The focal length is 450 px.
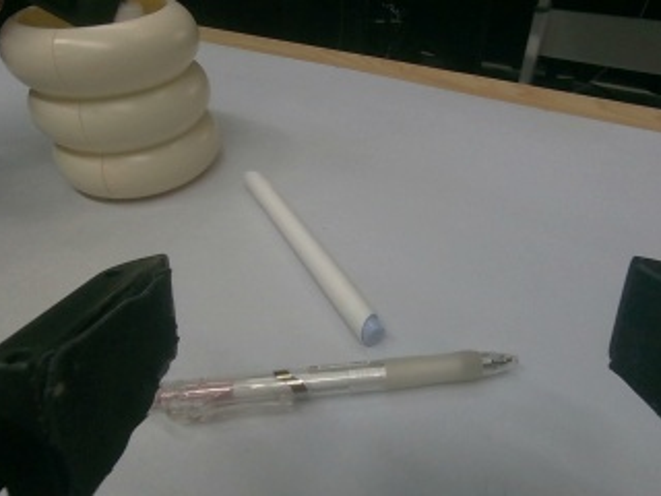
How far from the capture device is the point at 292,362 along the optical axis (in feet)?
0.621

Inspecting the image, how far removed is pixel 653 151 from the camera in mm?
304

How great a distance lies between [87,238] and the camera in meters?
0.257

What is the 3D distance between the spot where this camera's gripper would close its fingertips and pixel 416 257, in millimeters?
126

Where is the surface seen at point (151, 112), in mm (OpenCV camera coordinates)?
(-97, -74, 248)

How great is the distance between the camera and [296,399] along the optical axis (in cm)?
17.6

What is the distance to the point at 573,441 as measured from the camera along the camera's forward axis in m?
0.158

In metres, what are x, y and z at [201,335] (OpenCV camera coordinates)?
(-0.057, 0.039, 0.202)

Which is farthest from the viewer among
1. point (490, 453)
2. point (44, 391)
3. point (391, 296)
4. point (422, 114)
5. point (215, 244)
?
point (422, 114)

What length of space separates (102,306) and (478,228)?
21.8cm

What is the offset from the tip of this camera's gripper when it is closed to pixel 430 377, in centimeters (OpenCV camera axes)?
(2.6, 4.4, 6.1)

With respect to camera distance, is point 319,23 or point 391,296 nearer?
point 391,296

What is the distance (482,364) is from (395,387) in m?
0.035

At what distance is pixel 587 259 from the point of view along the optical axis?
227 millimetres

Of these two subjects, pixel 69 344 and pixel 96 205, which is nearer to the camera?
pixel 69 344

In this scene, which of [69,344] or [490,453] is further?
[490,453]

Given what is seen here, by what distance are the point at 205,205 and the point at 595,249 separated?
22.3cm

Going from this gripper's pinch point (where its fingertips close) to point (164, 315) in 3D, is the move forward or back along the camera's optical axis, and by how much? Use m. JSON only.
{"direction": "back", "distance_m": 0.032}

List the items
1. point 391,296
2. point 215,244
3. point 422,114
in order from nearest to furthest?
point 391,296, point 215,244, point 422,114

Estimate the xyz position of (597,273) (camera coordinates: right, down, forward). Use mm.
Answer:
(134, 13, 220)

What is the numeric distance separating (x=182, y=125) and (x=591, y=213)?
0.244 meters

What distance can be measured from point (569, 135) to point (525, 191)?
0.089 m

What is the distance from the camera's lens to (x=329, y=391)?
0.565 ft

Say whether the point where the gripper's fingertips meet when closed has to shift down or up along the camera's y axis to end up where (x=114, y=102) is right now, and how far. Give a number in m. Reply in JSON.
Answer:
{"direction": "up", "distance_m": 0.083}

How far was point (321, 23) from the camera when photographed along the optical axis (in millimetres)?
1508

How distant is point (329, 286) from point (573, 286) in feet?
0.390

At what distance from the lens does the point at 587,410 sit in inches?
6.55
